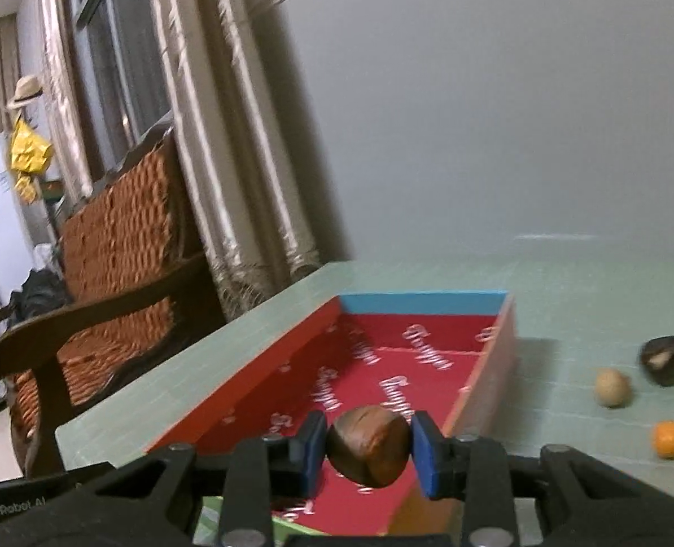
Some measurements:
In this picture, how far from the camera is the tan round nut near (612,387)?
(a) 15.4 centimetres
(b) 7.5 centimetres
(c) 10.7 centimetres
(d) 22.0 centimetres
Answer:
(d) 22.0 centimetres
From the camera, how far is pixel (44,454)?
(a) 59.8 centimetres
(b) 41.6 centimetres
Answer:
(a) 59.8 centimetres
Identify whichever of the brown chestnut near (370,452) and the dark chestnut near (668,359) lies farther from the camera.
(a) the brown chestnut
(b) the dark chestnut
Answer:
(b) the dark chestnut
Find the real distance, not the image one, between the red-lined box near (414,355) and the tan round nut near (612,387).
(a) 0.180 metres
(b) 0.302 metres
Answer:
(a) 0.180 metres
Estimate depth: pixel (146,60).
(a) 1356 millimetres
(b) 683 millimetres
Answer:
(a) 1356 millimetres
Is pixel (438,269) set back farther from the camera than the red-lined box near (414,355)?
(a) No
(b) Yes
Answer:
(b) Yes
